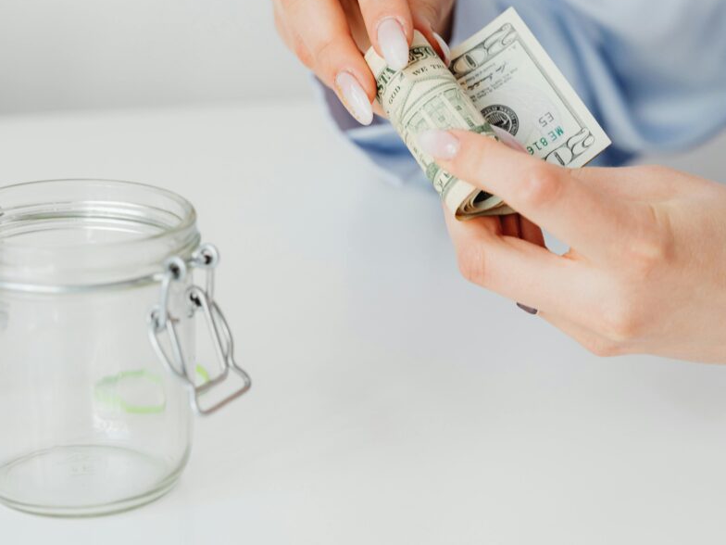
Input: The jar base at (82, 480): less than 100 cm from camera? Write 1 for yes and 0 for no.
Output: 1
